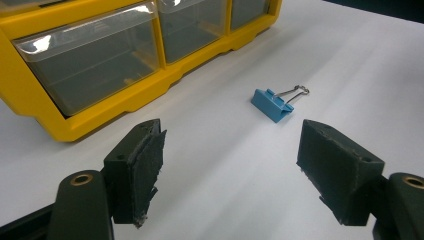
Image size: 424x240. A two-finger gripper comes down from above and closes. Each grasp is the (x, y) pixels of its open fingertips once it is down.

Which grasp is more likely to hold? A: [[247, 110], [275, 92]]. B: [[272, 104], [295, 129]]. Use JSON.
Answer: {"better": "A", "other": "finger_hits_object"}

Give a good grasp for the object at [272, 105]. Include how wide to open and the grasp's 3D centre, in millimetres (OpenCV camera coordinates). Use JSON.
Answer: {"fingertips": [[258, 120], [281, 95]], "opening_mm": 55, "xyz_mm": [69, -15, 258]}

